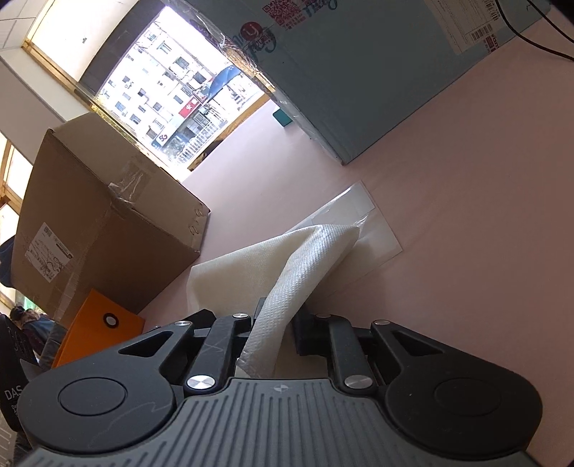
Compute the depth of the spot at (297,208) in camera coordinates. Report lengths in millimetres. 243
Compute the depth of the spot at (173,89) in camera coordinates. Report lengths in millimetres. 2816
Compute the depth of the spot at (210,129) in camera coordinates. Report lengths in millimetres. 3210
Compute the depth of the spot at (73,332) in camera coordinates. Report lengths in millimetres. 259
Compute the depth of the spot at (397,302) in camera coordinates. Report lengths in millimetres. 119
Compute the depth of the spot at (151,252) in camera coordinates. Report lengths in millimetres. 332
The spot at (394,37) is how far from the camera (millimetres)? 160
